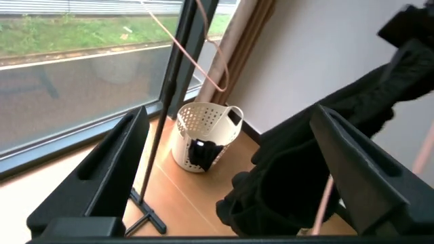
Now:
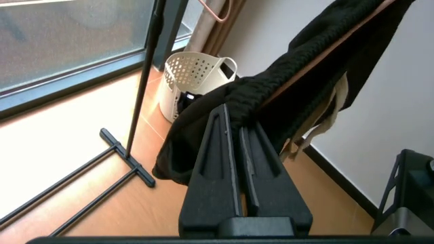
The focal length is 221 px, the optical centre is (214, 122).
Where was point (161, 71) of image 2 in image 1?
[174, 120]
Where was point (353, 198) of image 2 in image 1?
out of view
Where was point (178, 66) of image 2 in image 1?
[189, 115]
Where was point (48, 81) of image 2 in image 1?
[74, 132]
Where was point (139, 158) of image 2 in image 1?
[151, 204]
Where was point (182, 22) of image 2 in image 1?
[193, 75]
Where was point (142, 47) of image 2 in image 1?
[157, 99]
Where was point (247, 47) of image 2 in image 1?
[253, 95]
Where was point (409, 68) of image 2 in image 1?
[407, 111]
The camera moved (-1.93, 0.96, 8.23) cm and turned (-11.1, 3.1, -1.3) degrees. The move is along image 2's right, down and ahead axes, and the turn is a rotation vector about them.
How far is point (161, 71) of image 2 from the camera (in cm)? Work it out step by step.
Match in image 1: (174, 120)
Lens distortion: small
Without the rotation = (174, 120) rotated by (11.1, -3.1, 1.3) degrees = (161, 75)
Shift in y = 75 − 71 = 4 px, too small to triangulate
Depth ≈ 162.6 cm
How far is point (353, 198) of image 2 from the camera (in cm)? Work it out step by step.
Match in image 1: out of view, so can't triangulate
Depth ≈ 163.8 cm
